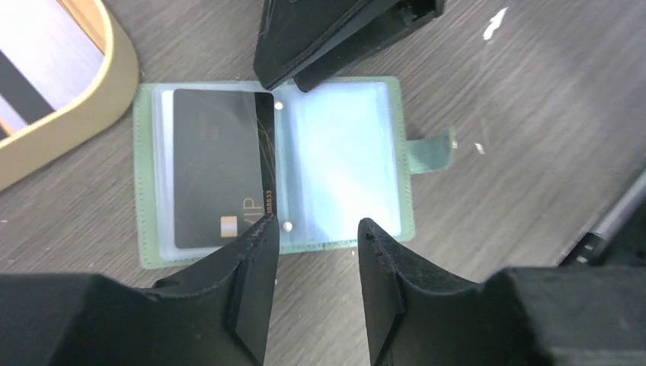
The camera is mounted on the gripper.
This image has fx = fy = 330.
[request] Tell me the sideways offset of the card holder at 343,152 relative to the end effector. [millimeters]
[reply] right: 15 mm
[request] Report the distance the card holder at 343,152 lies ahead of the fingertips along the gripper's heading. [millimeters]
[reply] 62 mm
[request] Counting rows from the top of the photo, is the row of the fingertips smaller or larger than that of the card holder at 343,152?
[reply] larger
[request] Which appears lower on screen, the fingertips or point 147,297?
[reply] point 147,297
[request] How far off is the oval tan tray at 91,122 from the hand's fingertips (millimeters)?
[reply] 122 mm
